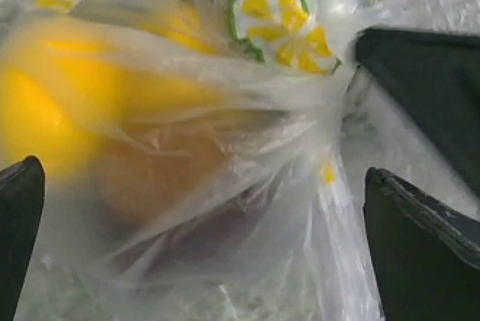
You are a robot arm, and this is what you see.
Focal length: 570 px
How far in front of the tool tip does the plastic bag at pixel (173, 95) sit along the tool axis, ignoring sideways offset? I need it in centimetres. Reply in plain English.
Along where the gripper points, the separation between its tips and the plastic bag at pixel (173, 95) is 8.0 centimetres.
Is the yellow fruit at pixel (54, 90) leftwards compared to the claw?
Yes.
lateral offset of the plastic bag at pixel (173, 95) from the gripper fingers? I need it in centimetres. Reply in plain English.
The TCP must translate sideways to align with the plastic bag at pixel (173, 95), by 1.7 centimetres to the left.
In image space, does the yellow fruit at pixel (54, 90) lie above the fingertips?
Yes.
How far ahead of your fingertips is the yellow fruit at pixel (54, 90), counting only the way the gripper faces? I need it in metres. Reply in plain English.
Projected onto the approach axis, the distance from the fingertips to the yellow fruit at pixel (54, 90) comes to 0.091 metres.
